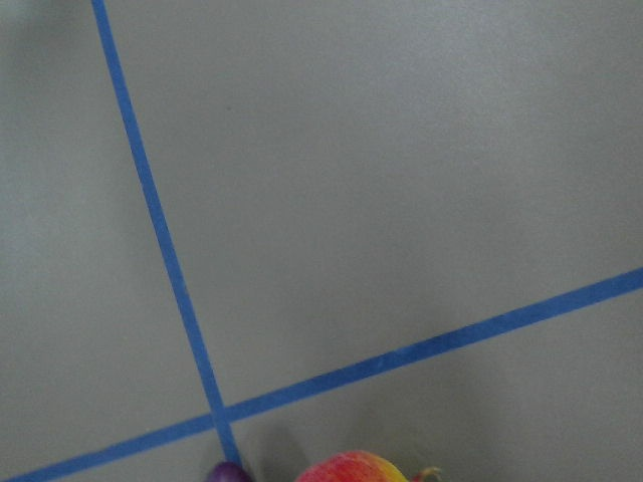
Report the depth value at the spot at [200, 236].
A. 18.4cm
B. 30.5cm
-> B
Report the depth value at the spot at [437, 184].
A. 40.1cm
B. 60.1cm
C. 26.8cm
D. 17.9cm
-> C
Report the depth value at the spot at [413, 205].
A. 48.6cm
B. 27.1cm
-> B
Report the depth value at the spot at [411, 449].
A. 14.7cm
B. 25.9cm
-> B
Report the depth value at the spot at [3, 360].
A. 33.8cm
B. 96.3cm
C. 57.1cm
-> A
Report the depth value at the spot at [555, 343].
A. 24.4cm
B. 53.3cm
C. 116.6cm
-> A
